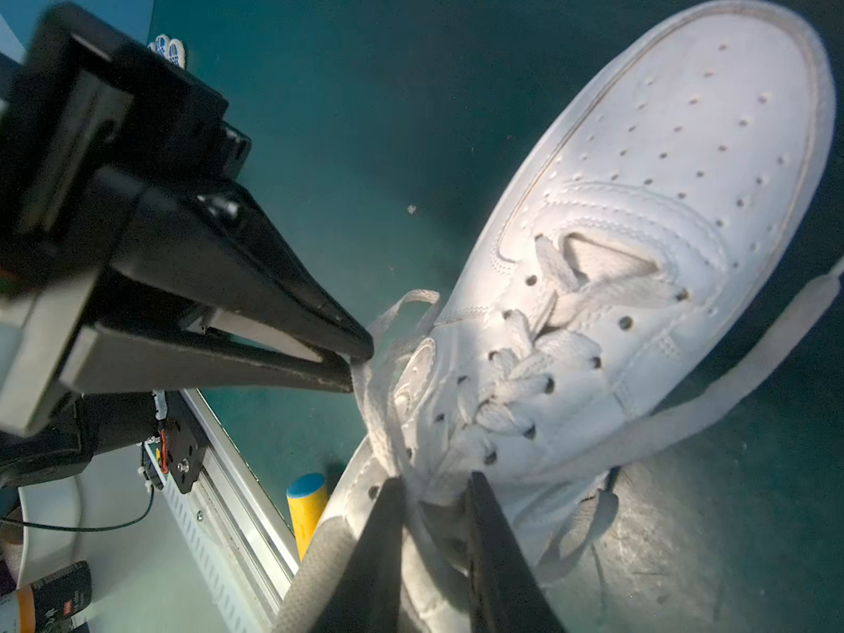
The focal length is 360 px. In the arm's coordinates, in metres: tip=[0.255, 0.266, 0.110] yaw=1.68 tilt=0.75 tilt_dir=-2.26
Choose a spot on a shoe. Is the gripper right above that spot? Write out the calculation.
Shoe: pixel (634, 238)
Spot straight below the gripper: (424, 492)
Offset right in the picture ≈ 0.049 m
Offset up in the picture ≈ 0.063 m
Picture right, in the arm's axes = (cos(yaw), sin(yaw)) = (cos(1.68), sin(1.68)) = (-0.109, 0.994)
Picture up, in the arm's axes = (-sin(yaw), cos(yaw)) = (-0.994, -0.109)
Move = offset right × picture right + offset up × picture up = 0.049 × (-0.109, 0.994) + 0.063 × (-0.994, -0.109) = (-0.068, 0.042) m
New position = tip + move = (0.255, 0.266) + (-0.068, 0.042) = (0.187, 0.308) m
Length of the move = √((-0.068)² + 0.042²) = 0.080 m
Lined up (within 0.02 m)? 0.080 ≥ 0.02, so no
